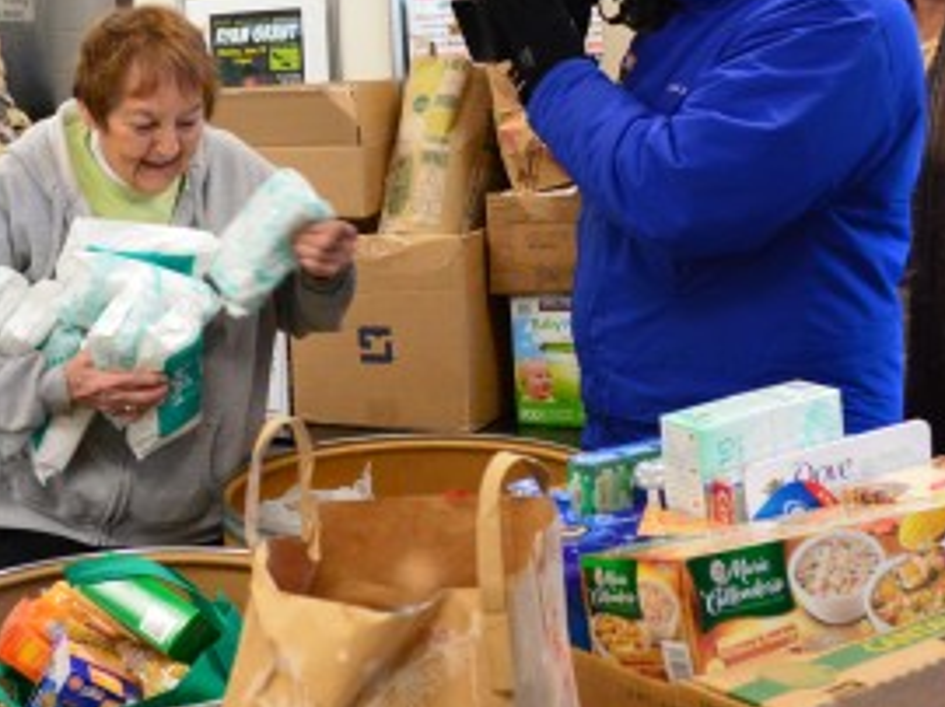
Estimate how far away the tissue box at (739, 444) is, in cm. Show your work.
Edges: (662, 480), (845, 432)
Real size ≈ 14.5 cm
Size in the image = √((845 - 662)² + (480 - 432)²) = 189 px
Focal length ≈ 1540 px
Depth = focal length × real size / size in the image = 1540 × 14.5 / 189 = 118.1 cm
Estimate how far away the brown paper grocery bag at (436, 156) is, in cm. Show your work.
Edges: (459, 55), (429, 235)
Real size ≈ 36.8 cm
Size in the image = √((459 - 429)² + (235 - 55)²) = 182 px
Depth = focal length × real size / size in the image = 1540 × 36.8 / 182 = 311.4 cm
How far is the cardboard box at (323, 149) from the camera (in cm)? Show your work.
Edges: (215, 121), (398, 121)
Real size ≈ 37.9 cm
Size in the image = 398 - 215 = 183 px
Depth = focal length × real size / size in the image = 1540 × 37.9 / 183 = 318.9 cm
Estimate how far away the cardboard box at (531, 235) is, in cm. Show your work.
Edges: (531, 190), (531, 296)
Real size ≈ 20.7 cm
Size in the image = 296 - 190 = 106 px
Depth = focal length × real size / size in the image = 1540 × 20.7 / 106 = 300.7 cm
